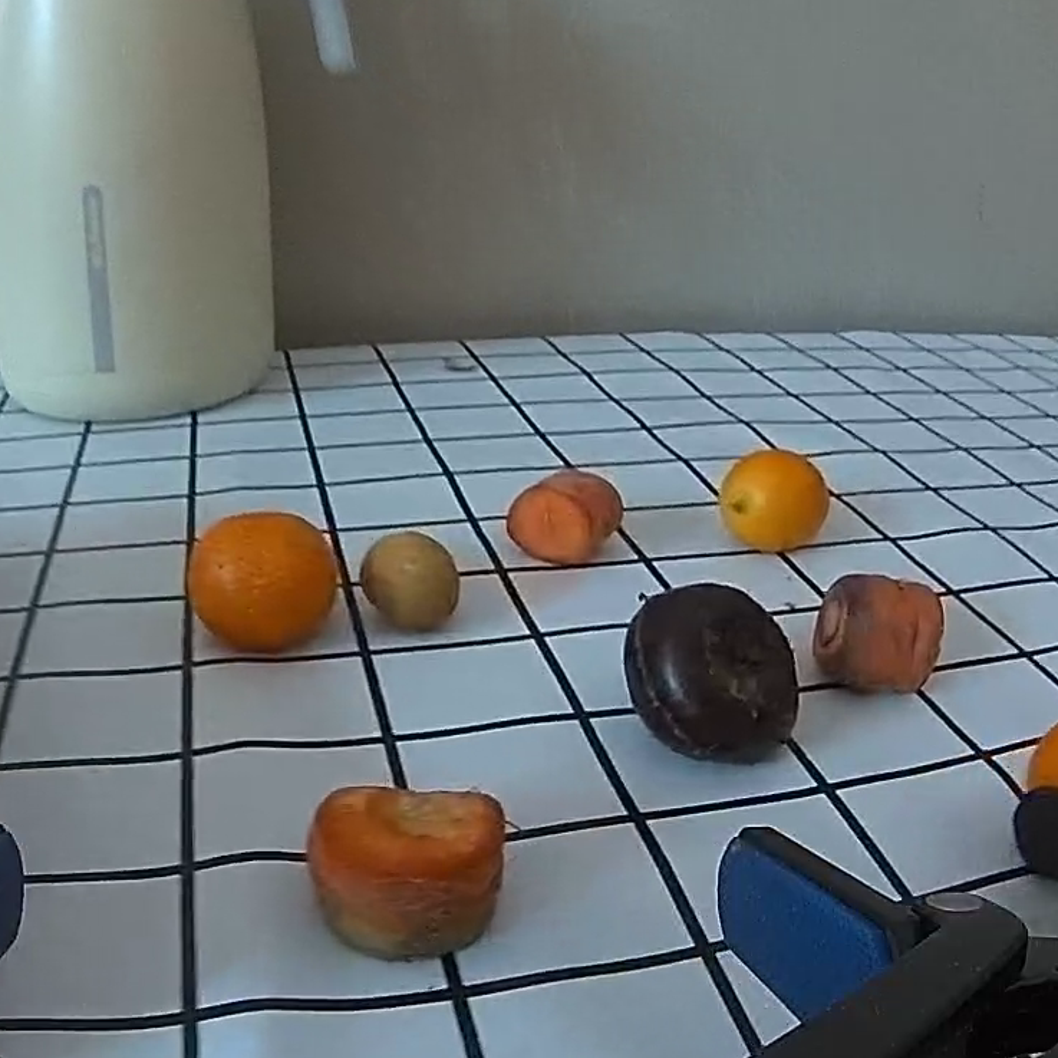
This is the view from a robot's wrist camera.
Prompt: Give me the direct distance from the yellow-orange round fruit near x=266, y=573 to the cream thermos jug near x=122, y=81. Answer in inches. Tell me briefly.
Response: About 9.8 in apart.

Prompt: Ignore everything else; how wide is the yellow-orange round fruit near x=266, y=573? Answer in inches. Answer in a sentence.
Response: It's about 1.6 in across.

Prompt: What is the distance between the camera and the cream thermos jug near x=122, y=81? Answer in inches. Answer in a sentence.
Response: Its depth is about 15.6 in.

